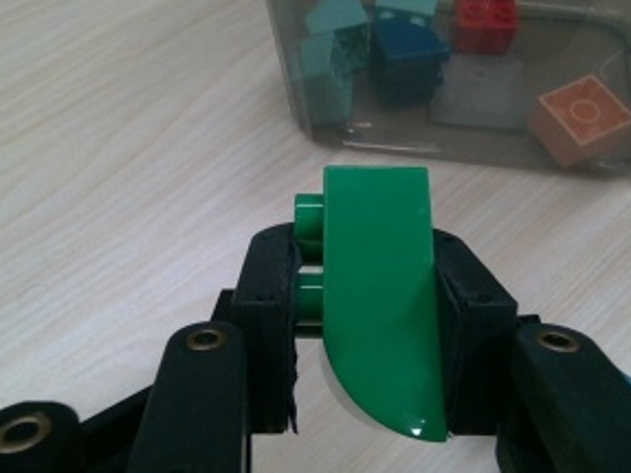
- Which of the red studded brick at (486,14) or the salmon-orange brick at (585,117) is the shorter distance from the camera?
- The salmon-orange brick.
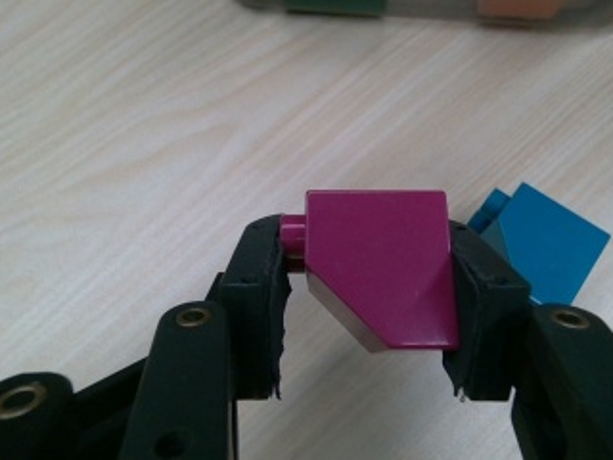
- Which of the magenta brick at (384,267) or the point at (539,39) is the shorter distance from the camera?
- The magenta brick at (384,267).
